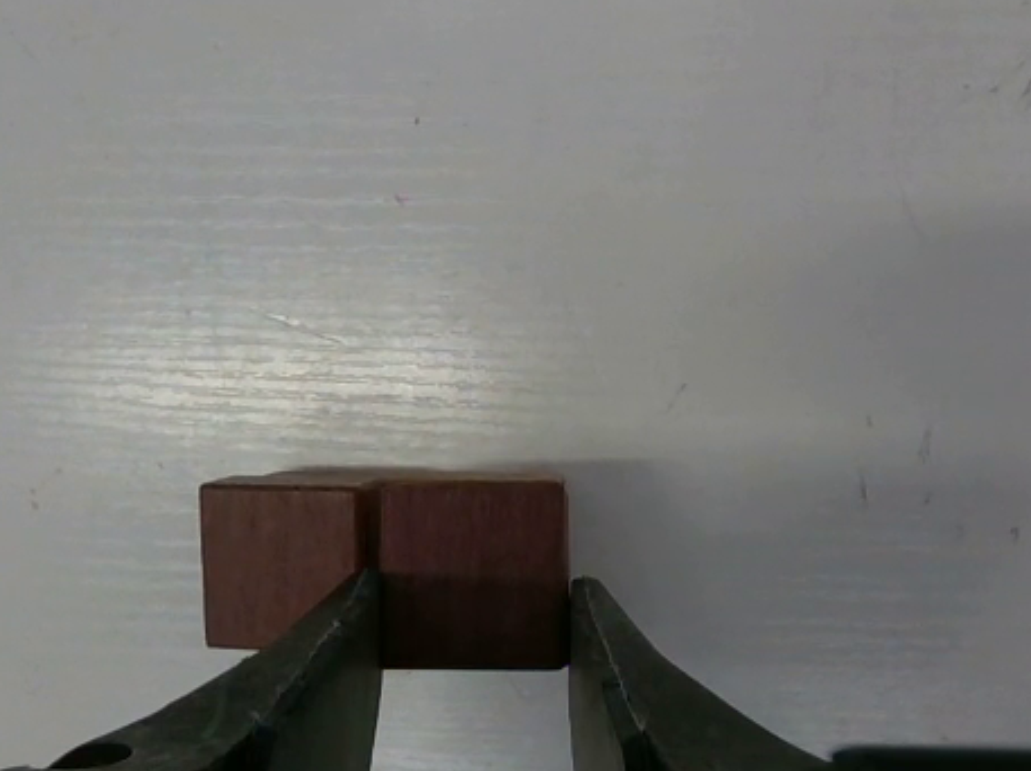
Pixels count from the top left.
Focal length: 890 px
A gripper closing on the dark brown cube at (x=472, y=546) needs an opening of about 3.1 cm.
